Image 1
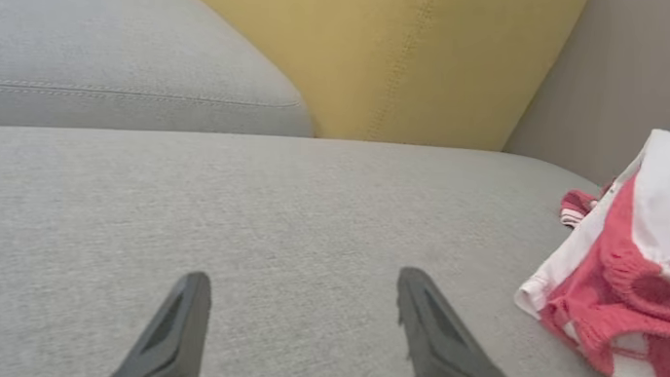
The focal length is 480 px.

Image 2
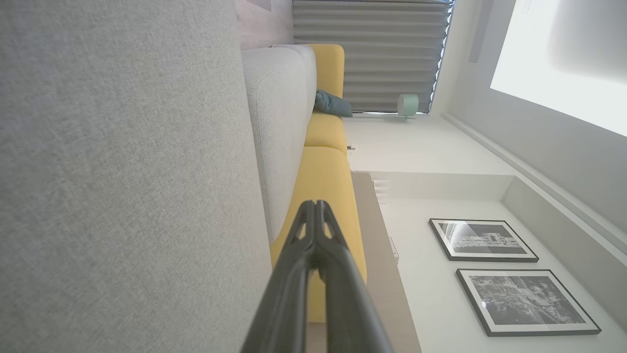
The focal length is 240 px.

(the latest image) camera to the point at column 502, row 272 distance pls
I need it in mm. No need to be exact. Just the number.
1502
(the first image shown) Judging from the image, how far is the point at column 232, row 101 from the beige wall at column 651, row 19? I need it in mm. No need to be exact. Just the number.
555
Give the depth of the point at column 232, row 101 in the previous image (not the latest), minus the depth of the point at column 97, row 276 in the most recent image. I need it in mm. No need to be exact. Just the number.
419
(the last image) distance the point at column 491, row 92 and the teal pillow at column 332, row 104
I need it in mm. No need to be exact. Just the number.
1914
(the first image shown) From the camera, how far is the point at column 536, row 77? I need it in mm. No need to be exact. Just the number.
715
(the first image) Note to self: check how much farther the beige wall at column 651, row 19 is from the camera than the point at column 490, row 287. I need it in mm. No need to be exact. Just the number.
390
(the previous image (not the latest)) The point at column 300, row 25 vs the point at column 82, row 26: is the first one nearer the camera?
No.
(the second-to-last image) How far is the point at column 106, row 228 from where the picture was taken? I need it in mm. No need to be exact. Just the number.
212
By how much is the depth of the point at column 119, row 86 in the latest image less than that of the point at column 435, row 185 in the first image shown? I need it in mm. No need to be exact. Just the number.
250
